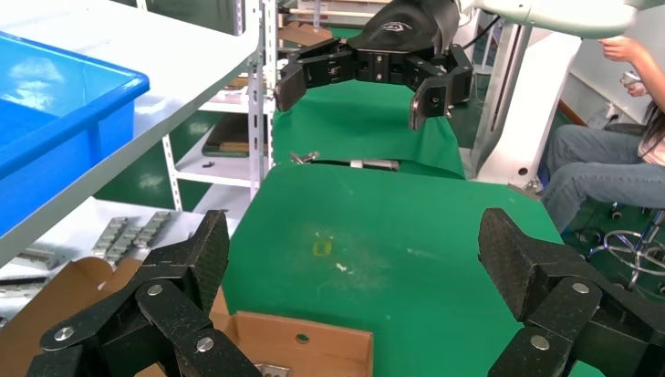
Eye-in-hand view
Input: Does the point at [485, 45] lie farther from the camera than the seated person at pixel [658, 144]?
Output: Yes
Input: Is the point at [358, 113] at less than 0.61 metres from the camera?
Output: No
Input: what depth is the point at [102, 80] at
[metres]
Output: About 0.380 metres.
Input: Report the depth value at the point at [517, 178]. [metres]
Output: 1.956 metres from the camera.
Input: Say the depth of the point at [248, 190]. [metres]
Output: Its depth is about 1.963 metres.
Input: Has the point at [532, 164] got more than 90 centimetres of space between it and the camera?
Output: Yes
